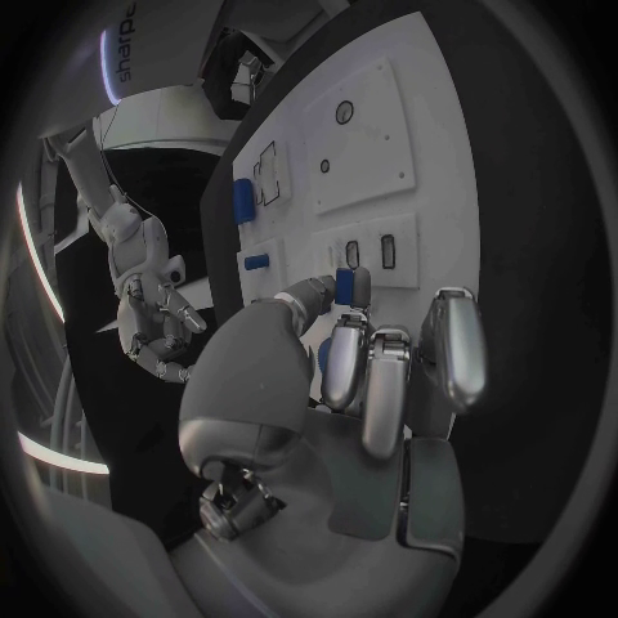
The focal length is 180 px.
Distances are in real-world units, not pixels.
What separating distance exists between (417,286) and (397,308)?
0.029 m

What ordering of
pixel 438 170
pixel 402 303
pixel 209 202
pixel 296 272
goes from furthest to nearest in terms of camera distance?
1. pixel 209 202
2. pixel 296 272
3. pixel 402 303
4. pixel 438 170

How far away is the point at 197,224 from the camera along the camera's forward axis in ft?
3.981

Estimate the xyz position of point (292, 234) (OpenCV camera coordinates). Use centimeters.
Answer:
(-2.5, -8.0, 22.5)

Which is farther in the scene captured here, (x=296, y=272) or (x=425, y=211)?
(x=296, y=272)

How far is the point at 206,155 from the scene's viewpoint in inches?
44.83

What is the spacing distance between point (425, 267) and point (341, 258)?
0.079 metres

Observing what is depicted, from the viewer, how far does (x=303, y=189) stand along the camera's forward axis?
0.194 metres

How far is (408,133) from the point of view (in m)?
0.103

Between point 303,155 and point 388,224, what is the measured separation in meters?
0.129

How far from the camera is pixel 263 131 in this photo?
22.1cm

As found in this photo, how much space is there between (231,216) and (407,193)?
37.3cm

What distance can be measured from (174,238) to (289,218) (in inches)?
55.28

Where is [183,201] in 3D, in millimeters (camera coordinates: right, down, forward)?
(-1026, -692, 1086)

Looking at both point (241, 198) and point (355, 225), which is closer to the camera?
point (355, 225)

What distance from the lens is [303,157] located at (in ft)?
0.597

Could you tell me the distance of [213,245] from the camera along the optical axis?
1.635ft

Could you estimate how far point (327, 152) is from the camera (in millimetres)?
151

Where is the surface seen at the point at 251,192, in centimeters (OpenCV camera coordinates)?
(-10.1, -15.8, 26.2)

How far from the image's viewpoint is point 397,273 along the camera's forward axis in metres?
0.135

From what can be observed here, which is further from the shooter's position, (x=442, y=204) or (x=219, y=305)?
(x=219, y=305)

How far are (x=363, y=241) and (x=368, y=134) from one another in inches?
3.11

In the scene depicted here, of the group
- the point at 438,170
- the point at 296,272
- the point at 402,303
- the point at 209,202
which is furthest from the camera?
the point at 209,202
